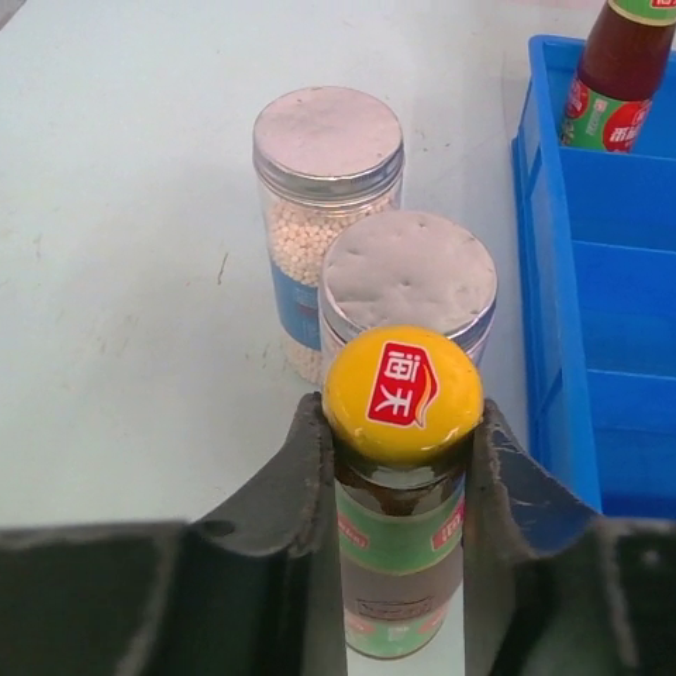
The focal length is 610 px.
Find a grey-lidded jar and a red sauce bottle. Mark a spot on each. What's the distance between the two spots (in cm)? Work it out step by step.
Grey-lidded jar: at (409, 273), depth ≈ 19.2 cm
Red sauce bottle: at (628, 42), depth ≈ 34.4 cm
Gap across the image ≈ 19.4 cm
Depth gap = 34.4 - 19.2 = 15.2 cm
Total distance = √(gap across the image² + depth gap²) = √(19.4² + 15.2²) = 24.6 cm
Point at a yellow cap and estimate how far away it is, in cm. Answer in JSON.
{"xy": [404, 380], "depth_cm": 12.2}
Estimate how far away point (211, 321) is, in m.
0.355
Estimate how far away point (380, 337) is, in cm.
12.9
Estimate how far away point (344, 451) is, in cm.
12.0
